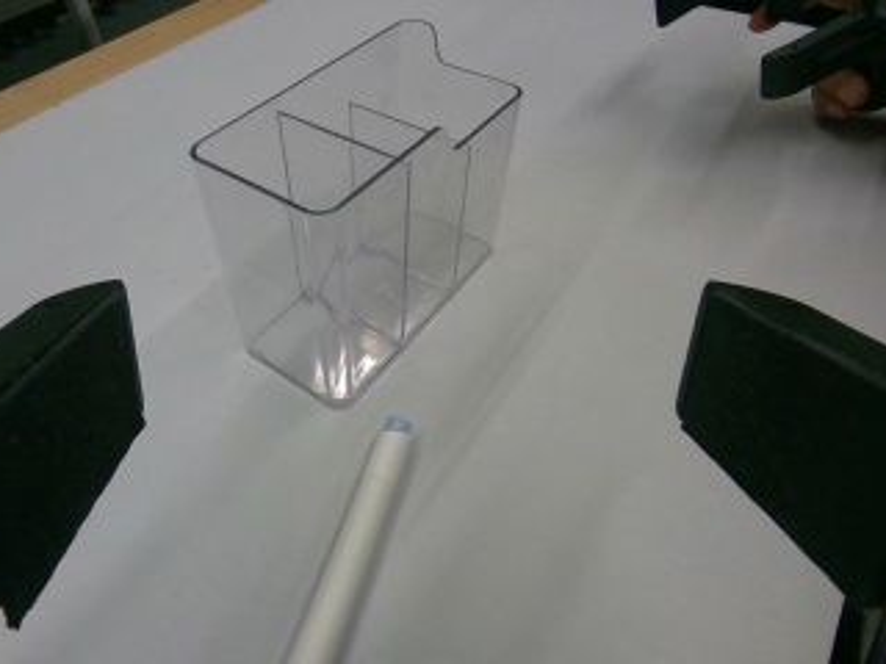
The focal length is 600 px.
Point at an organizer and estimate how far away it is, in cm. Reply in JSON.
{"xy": [319, 231], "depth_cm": 18.1}
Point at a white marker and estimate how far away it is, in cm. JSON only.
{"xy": [350, 557], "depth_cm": 20.1}
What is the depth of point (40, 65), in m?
2.040
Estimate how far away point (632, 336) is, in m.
0.273
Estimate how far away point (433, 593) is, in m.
0.202
